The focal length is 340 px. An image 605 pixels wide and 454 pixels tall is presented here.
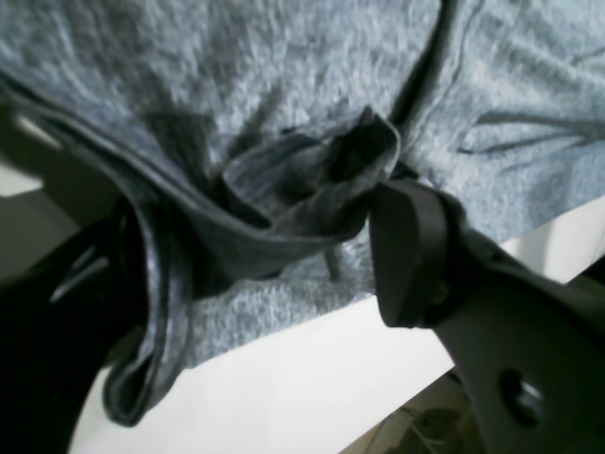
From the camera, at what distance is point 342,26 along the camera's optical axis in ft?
0.366

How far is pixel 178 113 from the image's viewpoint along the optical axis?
0.091 m

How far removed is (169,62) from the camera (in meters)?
0.087

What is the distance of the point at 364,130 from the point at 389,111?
17 millimetres

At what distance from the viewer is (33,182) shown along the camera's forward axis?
0.272 feet

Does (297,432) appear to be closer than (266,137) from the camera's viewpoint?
No

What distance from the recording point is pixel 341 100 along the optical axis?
0.119 m

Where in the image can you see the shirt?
(505, 95)

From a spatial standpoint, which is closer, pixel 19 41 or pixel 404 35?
pixel 19 41

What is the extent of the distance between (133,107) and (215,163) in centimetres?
2.5

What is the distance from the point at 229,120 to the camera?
0.099 m

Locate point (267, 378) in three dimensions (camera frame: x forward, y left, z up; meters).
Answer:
(0.146, 0.015, -0.065)

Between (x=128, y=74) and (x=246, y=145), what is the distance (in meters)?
0.036

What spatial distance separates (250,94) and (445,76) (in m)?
0.082

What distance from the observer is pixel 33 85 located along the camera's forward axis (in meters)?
0.073

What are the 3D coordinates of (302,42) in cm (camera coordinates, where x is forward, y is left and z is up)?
(10.5, 0.0, 5.6)

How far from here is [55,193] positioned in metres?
0.086

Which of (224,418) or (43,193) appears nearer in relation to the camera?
(43,193)
